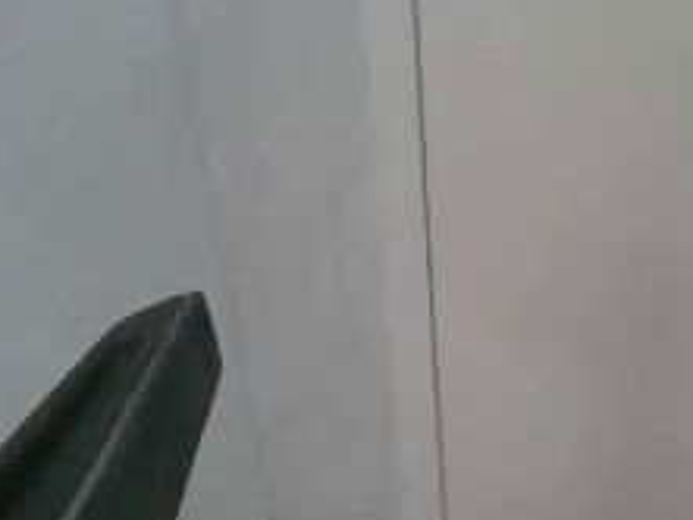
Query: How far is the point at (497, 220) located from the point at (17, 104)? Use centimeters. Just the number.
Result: 37.5
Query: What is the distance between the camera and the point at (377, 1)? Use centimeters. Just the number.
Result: 68.1
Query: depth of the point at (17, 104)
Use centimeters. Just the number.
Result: 42.1
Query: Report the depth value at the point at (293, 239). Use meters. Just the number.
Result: 0.635
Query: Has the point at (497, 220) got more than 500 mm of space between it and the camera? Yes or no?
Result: Yes.
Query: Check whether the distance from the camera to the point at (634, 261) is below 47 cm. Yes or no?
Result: No.
